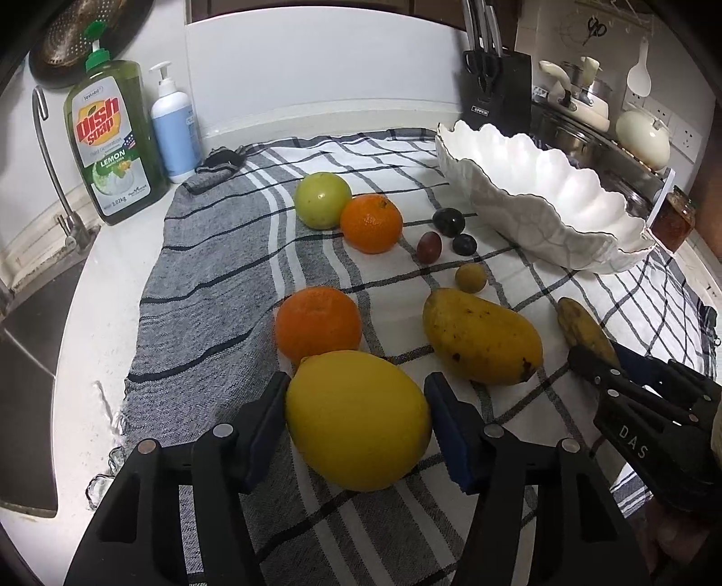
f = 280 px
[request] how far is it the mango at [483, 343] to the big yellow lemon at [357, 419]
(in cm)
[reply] 7.9
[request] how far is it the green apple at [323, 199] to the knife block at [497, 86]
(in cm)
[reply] 45.9
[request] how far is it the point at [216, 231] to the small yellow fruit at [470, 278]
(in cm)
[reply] 22.3
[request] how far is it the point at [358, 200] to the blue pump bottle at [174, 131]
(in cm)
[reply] 28.8
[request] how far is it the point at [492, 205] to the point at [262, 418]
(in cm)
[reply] 21.9
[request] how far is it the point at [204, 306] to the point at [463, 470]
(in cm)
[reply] 18.2
